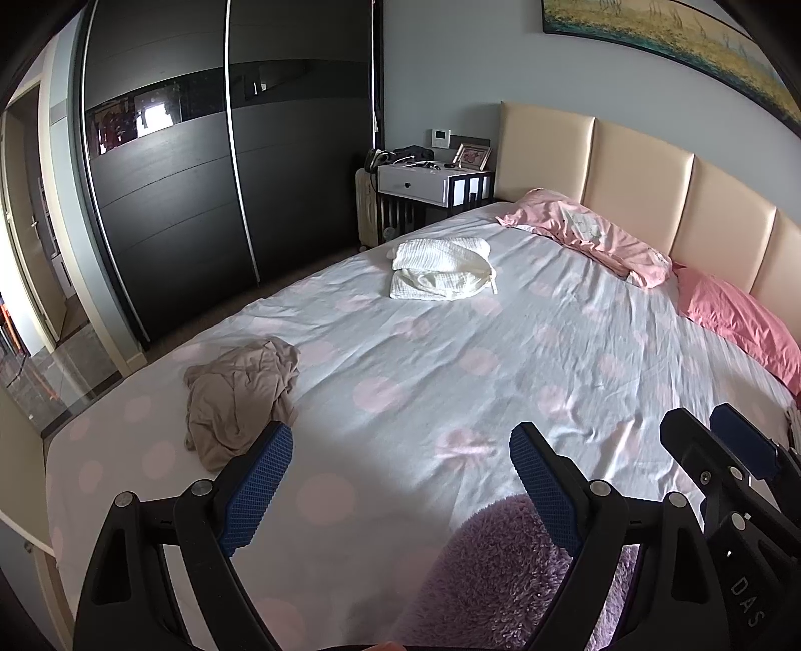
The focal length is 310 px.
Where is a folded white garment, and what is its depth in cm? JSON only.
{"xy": [441, 267], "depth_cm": 75.1}
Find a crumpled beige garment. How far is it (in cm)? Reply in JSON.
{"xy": [240, 395], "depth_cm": 41.9}
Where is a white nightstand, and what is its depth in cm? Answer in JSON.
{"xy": [426, 182], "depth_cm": 147.2}
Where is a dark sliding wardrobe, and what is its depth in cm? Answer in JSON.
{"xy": [199, 175], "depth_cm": 106.9}
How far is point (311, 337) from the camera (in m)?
0.572
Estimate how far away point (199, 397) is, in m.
0.442
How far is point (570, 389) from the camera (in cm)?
45.6
